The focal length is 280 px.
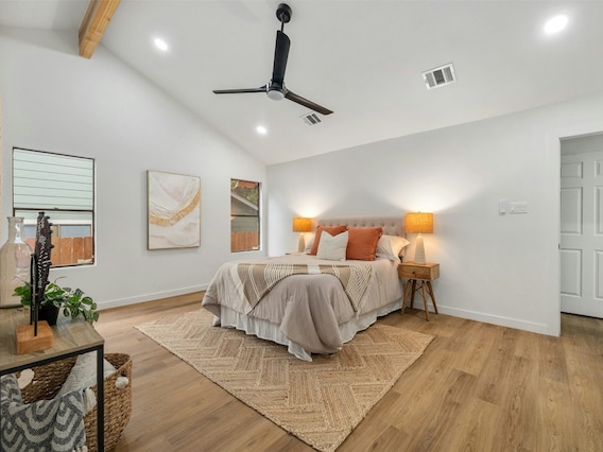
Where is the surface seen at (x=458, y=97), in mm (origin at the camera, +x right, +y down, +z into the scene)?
(1764, -1448, 3088)

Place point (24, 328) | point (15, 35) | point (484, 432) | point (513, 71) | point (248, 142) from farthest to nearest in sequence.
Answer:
1. point (248, 142)
2. point (15, 35)
3. point (513, 71)
4. point (484, 432)
5. point (24, 328)

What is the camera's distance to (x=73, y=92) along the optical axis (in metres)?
3.74

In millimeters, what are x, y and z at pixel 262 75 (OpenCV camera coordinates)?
(-485, -1914, 3612)

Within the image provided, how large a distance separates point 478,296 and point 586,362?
3.72 ft

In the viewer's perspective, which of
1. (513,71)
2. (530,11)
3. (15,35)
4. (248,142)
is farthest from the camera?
(248,142)

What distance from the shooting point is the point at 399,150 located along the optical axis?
13.3ft

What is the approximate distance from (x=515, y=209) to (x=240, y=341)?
3.31 meters

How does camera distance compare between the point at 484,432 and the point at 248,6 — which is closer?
the point at 484,432

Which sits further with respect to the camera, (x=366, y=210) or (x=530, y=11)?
(x=366, y=210)

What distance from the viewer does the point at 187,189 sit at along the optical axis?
15.6ft

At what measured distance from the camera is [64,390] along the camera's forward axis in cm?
144

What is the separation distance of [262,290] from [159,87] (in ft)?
12.4

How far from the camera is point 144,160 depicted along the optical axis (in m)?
4.33

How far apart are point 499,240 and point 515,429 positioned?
221cm

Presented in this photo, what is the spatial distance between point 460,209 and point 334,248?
1669mm

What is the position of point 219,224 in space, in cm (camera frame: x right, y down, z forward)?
(-150, -3, 525)

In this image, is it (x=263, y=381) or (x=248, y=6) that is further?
(x=248, y=6)

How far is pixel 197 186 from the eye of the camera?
4874 millimetres

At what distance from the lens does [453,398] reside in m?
1.85

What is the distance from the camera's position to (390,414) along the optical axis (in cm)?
172

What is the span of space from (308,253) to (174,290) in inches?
88.7

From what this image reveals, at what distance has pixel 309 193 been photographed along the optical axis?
5283mm
